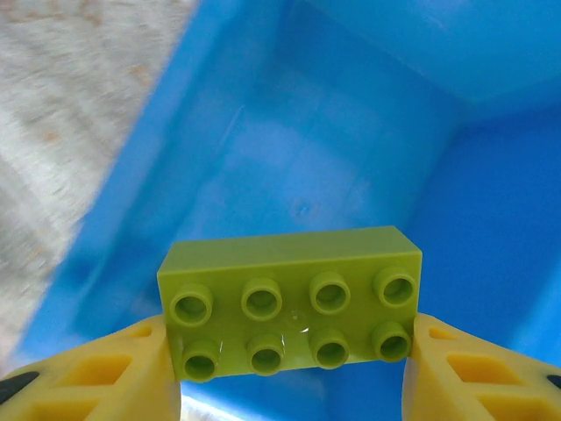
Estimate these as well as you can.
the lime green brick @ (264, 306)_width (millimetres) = 35
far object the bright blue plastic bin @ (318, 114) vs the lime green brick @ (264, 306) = bright blue plastic bin
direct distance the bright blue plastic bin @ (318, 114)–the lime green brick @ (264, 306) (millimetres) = 155
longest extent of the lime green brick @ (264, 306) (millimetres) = 61
